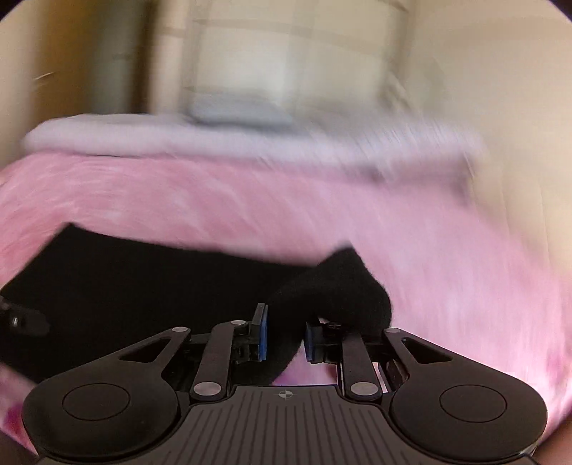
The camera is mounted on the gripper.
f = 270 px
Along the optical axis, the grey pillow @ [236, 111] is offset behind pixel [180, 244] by 0.450m.
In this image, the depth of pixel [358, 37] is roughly 1.754m.
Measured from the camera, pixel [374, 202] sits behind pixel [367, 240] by 0.212m.
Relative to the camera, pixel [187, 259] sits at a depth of 0.323m.
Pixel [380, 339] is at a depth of 0.088m.
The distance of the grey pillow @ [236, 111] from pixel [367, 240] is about 0.680m.
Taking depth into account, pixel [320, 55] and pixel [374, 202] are 1.892m apart.
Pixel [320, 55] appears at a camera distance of 1.849m.
